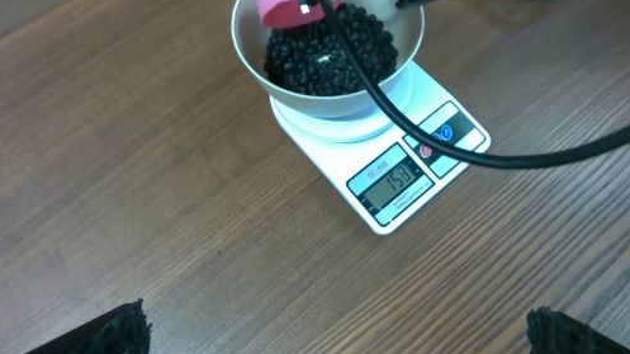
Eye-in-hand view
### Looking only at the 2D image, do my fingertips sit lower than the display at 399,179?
Yes.

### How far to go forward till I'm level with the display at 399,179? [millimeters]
Estimated 283 millimeters.

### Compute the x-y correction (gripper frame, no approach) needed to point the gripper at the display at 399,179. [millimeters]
You'd move 49 millimeters right and 98 millimeters down.

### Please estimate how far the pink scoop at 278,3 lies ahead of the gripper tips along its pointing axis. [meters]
Estimated 0.294 meters.

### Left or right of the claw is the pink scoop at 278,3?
For the pink scoop at 278,3, it's left.

